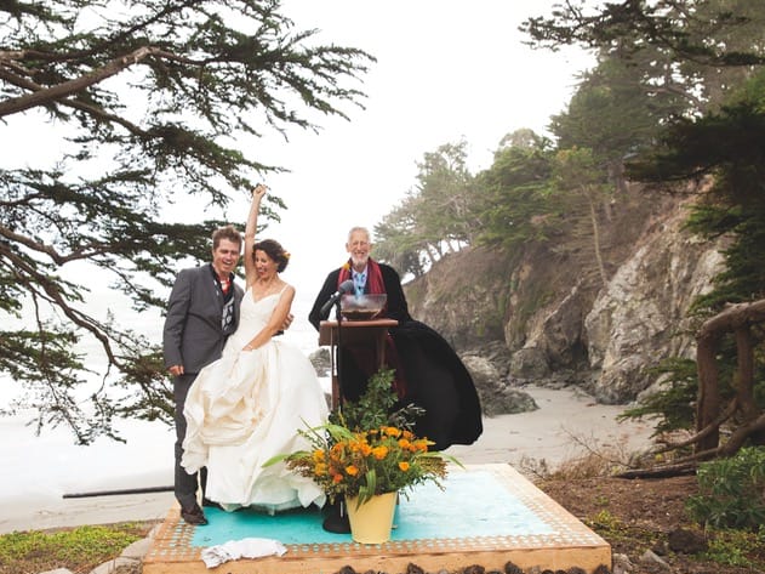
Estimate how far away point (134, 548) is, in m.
5.697
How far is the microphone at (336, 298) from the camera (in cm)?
455.9
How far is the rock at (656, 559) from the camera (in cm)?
437.1
